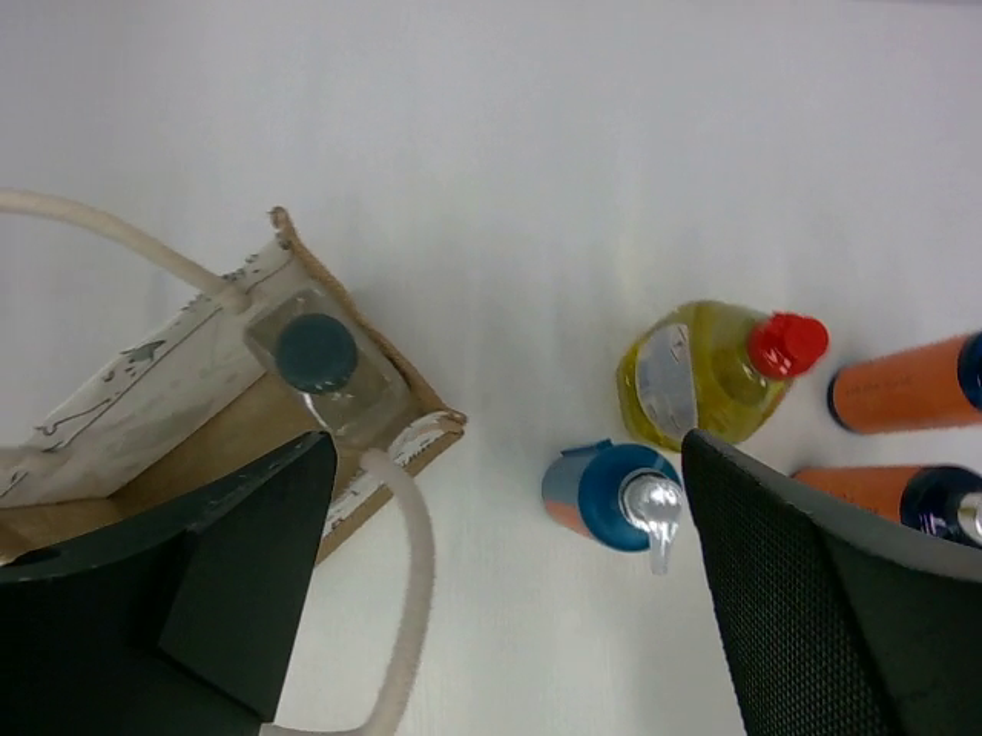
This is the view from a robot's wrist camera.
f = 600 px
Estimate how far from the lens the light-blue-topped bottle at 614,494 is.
293 millimetres

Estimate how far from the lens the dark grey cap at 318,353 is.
262 millimetres

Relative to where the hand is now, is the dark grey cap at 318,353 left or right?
left

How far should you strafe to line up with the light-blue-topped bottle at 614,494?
55 millimetres to the right

